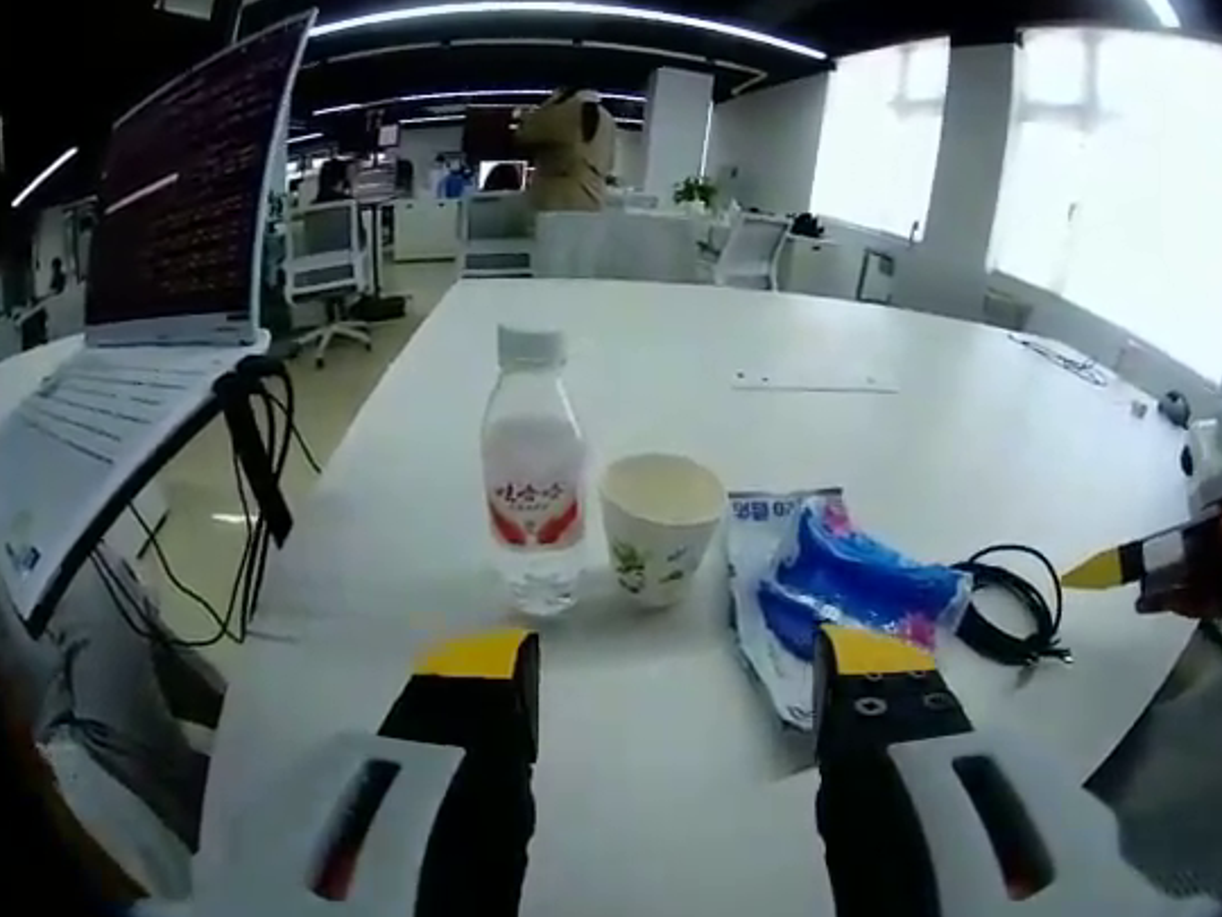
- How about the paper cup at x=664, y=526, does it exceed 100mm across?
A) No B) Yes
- A
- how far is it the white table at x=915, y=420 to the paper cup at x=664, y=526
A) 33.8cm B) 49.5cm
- B
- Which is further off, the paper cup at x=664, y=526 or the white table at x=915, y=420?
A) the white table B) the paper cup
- A
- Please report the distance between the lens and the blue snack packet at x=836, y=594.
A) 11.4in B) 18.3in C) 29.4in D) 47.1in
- A
